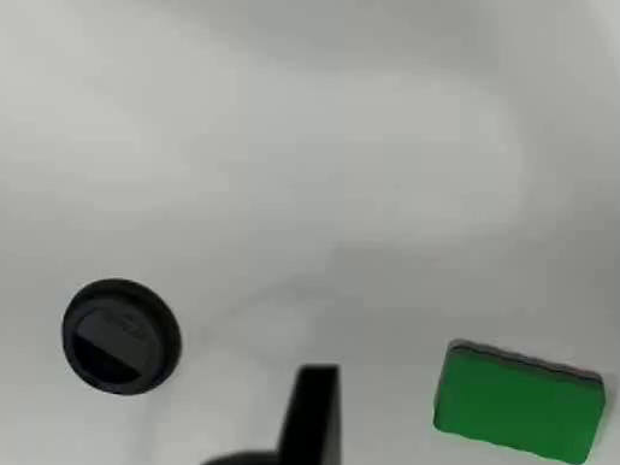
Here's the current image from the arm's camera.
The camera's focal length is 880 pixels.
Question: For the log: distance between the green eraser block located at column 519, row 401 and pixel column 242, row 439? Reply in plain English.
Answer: About 19.3 centimetres, straight-line.

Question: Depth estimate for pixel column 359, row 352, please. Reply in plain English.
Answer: I'd estimate 58.1 centimetres.

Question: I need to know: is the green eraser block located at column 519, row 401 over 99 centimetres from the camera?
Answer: no

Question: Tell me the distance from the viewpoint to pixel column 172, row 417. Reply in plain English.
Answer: Pixel column 172, row 417 sits about 61.5 centimetres away.

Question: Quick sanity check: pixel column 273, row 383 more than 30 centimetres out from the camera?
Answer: yes

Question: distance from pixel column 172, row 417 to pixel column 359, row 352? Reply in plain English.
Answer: Straight line: 14.0 centimetres.

